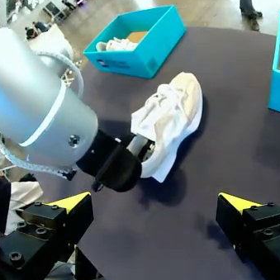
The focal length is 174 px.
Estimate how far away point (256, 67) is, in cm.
44.5
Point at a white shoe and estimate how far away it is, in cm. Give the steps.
Location: (169, 114)
Edges: (140, 108), (185, 137)
Size in pixels = √((185 - 140)² + (137 - 108)²) = 54 px
Actual size ≈ 13.1 cm
Depth = focal length · actual size / size in pixels = 174 · 13.1 / 54 = 42.2 cm
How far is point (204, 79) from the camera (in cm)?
51.3
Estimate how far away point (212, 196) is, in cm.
36.6
